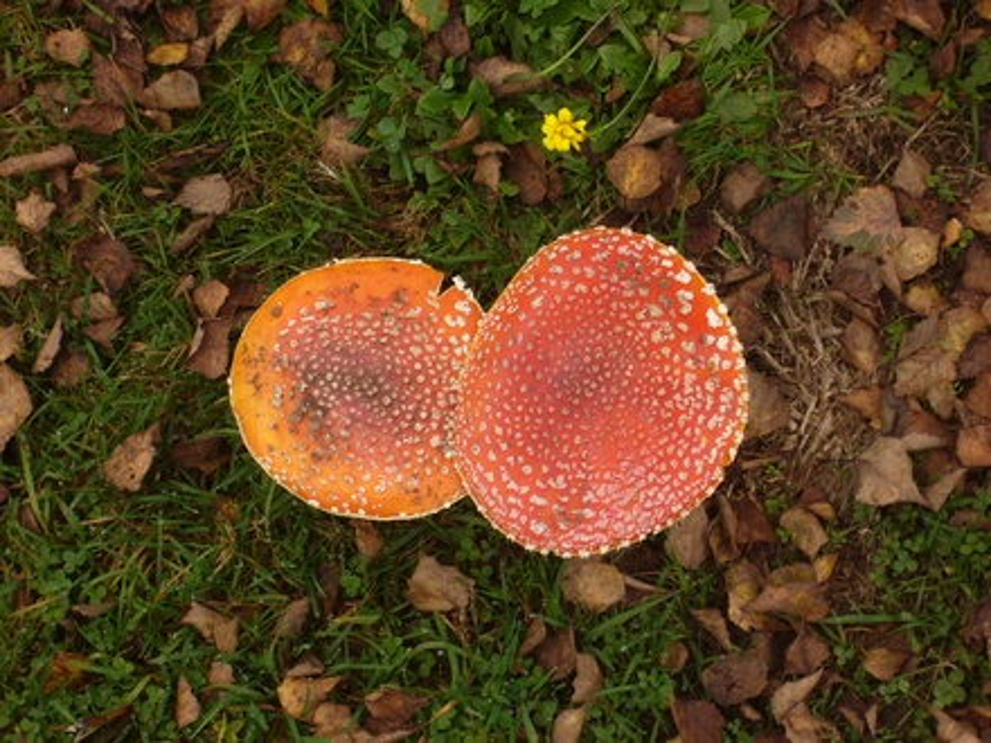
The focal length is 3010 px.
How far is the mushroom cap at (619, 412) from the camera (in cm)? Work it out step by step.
Edges: (596, 227), (596, 556)
Real size ≈ 16.6 cm
Size in pixels = 556 - 227 = 329 px
Depth = focal length × real size / size in pixels = 3010 × 16.6 / 329 = 151.9 cm
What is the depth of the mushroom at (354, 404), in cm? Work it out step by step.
Edges: (365, 257), (365, 520)
Real size ≈ 12.7 cm
Size in pixels = 520 - 257 = 263 px
Depth = focal length × real size / size in pixels = 3010 × 12.7 / 263 = 145.3 cm
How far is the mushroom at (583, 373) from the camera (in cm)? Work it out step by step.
Edges: (599, 227), (599, 555)
Real size ≈ 16.6 cm
Size in pixels = 555 - 227 = 328 px
Depth = focal length × real size / size in pixels = 3010 × 16.6 / 328 = 152.3 cm
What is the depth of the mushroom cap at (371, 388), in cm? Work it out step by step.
Edges: (356, 257), (356, 519)
Real size ≈ 12.7 cm
Size in pixels = 519 - 257 = 262 px
Depth = focal length × real size / size in pixels = 3010 × 12.7 / 262 = 145.9 cm
